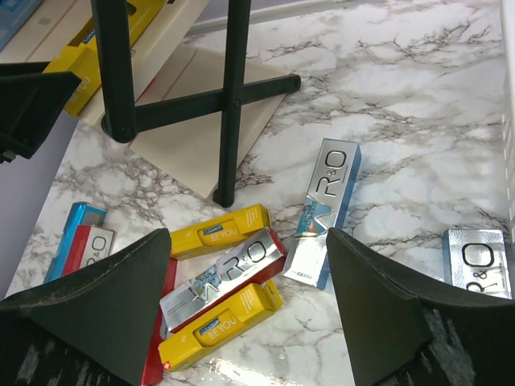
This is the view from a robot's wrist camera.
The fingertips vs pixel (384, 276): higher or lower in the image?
Higher

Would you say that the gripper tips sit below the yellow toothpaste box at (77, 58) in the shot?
Yes

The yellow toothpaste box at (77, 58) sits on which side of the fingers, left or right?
Left

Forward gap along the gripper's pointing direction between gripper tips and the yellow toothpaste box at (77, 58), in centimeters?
~21.0cm

